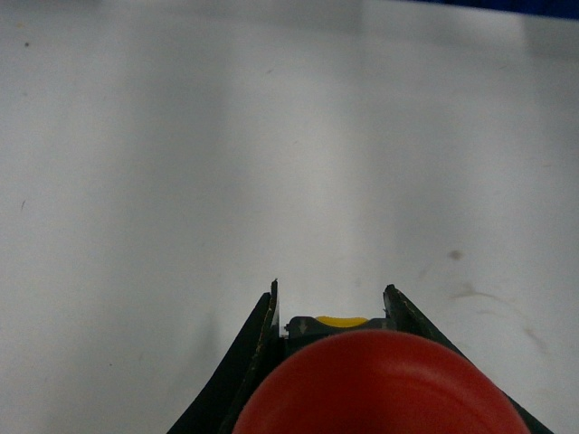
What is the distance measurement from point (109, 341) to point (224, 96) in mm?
128

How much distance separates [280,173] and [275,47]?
8.0 cm

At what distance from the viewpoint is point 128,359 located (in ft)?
0.462

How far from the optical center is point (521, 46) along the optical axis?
8.78 inches

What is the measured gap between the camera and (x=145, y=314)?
14.7cm

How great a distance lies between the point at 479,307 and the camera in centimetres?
16.0

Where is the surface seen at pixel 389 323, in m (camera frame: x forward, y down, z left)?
(0.087, 0.024, -0.022)

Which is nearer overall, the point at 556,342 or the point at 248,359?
the point at 248,359

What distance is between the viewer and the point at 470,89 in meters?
0.208

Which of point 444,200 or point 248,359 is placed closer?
point 248,359

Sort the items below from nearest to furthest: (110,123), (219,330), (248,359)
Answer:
(248,359), (219,330), (110,123)

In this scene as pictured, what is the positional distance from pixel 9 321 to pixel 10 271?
20 millimetres

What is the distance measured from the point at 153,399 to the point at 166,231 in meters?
0.067

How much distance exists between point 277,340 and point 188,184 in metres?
0.106

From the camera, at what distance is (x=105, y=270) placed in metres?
0.152

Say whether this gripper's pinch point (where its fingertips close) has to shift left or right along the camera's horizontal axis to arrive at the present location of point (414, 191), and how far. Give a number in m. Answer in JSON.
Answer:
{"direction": "right", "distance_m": 0.049}

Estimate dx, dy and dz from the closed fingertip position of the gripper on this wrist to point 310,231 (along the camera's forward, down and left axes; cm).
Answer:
(6.6, -1.9, 0.3)

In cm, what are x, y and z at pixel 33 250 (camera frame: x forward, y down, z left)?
(15.3, 1.1, 11.2)

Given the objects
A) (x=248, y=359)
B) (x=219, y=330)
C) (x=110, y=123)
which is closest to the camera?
(x=248, y=359)

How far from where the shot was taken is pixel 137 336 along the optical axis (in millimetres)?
144

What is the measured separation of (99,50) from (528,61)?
247mm

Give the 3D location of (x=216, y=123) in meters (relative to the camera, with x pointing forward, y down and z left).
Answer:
(0.184, -0.051, 0.041)

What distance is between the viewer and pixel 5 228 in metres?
0.153

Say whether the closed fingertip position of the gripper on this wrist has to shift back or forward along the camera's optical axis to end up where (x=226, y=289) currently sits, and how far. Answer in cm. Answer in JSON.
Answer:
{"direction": "forward", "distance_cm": 5.3}

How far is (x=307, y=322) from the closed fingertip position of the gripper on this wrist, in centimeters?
1.0

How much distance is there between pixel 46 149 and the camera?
17.1 cm
